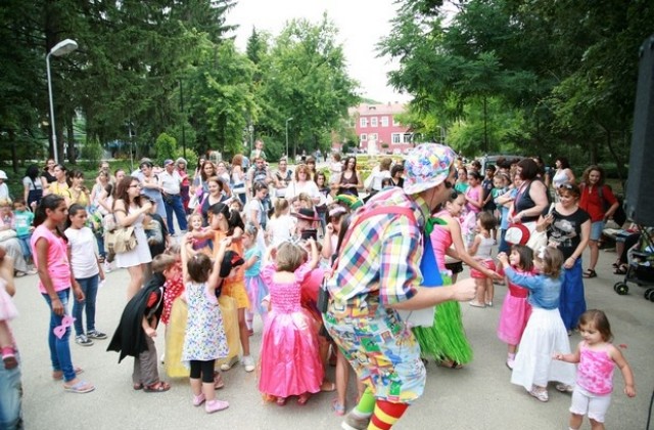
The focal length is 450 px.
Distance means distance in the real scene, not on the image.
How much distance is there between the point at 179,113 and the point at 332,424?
20784mm

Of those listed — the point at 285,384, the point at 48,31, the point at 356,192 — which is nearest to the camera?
the point at 285,384

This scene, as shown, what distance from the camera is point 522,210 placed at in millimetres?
5711

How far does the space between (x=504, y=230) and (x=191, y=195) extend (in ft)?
25.2

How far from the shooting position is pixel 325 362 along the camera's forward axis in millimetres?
4266

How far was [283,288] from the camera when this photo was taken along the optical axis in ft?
12.3

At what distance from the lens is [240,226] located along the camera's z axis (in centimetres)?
494

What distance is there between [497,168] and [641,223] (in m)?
8.51

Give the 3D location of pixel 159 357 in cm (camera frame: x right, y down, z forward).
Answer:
(-178, 152, 483)

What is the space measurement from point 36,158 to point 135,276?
22708 mm

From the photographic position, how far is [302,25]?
50.8 m

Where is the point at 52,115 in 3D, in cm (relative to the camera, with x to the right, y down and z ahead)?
(-801, -291, 1322)

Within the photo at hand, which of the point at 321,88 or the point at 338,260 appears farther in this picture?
the point at 321,88

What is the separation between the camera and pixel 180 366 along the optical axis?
420 centimetres

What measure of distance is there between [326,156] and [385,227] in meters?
64.6

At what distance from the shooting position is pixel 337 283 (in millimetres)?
2557

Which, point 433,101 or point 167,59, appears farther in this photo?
point 167,59

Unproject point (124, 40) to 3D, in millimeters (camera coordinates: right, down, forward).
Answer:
(-7510, -6450, 16766)

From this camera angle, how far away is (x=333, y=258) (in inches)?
176

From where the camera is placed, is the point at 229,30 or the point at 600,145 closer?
the point at 600,145

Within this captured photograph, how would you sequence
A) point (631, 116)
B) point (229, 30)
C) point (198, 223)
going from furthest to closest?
point (229, 30), point (631, 116), point (198, 223)

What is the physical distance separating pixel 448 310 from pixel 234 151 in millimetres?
35320

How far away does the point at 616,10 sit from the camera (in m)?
6.12
